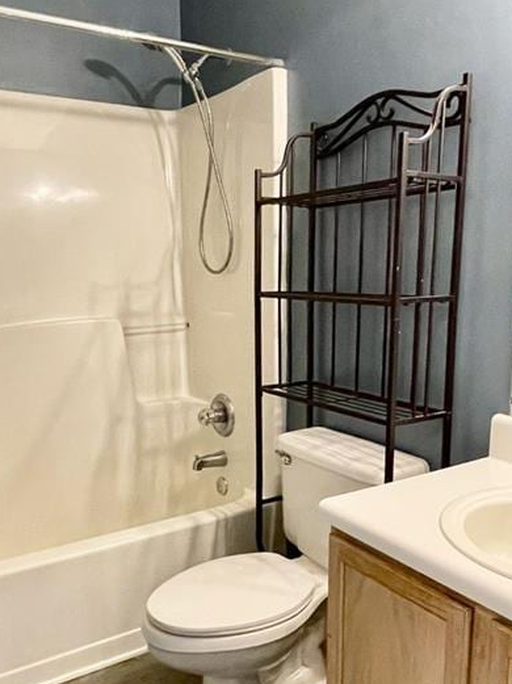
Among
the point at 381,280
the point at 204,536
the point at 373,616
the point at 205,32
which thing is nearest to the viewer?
the point at 373,616

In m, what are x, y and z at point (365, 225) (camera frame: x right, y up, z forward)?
(0.31, 0.33, 1.86)

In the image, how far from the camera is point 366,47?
1.82m

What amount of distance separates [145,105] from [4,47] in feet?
1.76

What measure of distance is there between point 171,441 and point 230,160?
3.66 ft

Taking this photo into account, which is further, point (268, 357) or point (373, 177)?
point (268, 357)

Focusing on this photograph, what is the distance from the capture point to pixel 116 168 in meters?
2.63

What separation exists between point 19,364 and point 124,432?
0.47 metres

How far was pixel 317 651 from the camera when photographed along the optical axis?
72.6 inches

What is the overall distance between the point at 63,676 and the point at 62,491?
2.22 ft

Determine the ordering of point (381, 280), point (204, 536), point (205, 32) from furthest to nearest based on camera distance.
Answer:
point (205, 32), point (204, 536), point (381, 280)

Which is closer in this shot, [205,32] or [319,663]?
[319,663]

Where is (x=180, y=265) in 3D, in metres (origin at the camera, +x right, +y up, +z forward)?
(-0.32, 0.32, 2.79)

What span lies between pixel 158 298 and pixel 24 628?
1.37 metres

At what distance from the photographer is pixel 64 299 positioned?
253 centimetres

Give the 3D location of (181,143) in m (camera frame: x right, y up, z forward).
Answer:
(-0.30, 0.80, 2.74)

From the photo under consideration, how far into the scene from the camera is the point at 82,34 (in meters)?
2.56

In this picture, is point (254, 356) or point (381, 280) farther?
point (254, 356)

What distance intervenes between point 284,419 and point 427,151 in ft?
3.41

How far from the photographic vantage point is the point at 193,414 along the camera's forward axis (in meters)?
2.68

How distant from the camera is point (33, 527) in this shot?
2.36m

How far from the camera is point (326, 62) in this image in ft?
6.45

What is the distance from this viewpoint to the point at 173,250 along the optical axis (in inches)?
109
